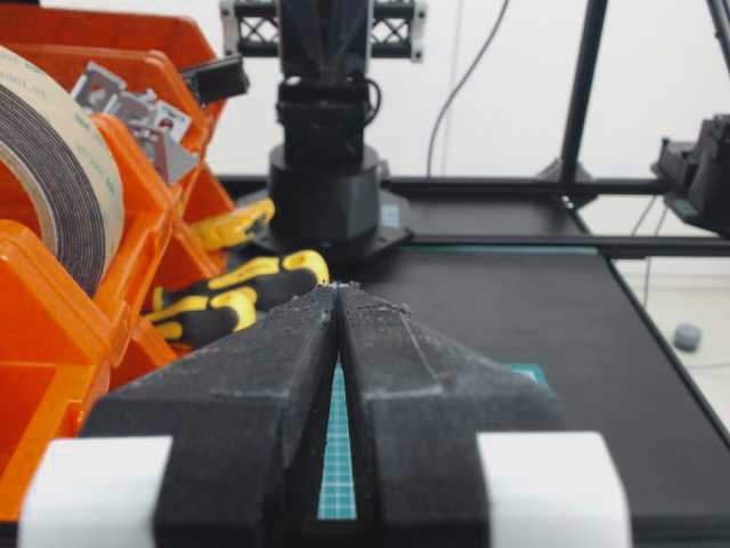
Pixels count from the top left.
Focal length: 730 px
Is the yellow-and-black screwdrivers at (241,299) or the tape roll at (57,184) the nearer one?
The tape roll
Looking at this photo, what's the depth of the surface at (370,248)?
Around 868 mm
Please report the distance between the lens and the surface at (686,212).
Around 1042 mm
